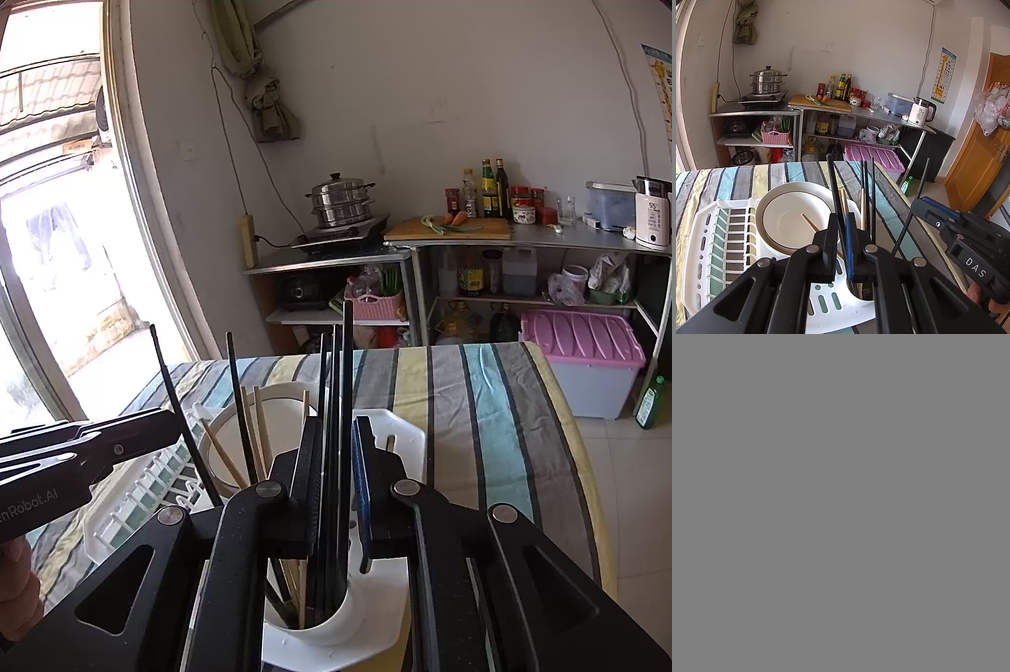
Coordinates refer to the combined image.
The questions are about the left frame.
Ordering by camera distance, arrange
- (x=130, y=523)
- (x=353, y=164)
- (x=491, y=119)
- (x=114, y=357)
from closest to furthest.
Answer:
(x=130, y=523)
(x=491, y=119)
(x=353, y=164)
(x=114, y=357)

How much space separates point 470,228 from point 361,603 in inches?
41.36

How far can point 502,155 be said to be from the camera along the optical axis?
3.473 feet

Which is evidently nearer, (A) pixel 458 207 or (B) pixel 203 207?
(B) pixel 203 207

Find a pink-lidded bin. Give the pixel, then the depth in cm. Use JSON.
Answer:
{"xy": [585, 342], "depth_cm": 93.1}

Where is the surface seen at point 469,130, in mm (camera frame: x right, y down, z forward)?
(572, -886, 1070)

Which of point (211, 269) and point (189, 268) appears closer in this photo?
point (189, 268)

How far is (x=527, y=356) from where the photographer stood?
40.3cm

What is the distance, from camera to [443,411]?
0.359m

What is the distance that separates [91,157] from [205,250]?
8.058ft

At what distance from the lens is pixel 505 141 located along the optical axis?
1.021 m

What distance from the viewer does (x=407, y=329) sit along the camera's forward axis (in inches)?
54.50

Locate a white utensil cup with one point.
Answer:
(336, 623)

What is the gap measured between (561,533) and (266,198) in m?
1.579

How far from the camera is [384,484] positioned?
0.080 metres

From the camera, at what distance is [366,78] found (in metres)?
1.115

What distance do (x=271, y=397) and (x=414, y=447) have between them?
15.9 cm

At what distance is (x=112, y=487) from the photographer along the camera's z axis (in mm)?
320

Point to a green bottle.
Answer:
(649, 401)

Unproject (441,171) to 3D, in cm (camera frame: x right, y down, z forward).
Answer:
(46.4, -73.0, 122.0)
